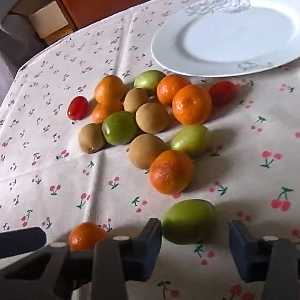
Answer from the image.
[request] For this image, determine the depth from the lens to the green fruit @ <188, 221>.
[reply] 16.4 centimeters
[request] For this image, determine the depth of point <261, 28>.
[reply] 29.5 centimeters
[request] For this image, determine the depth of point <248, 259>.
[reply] 9.0 centimeters
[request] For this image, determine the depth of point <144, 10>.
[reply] 45.5 centimeters
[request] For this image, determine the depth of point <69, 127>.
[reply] 32.1 centimeters
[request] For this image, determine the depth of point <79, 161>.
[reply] 27.4 centimeters
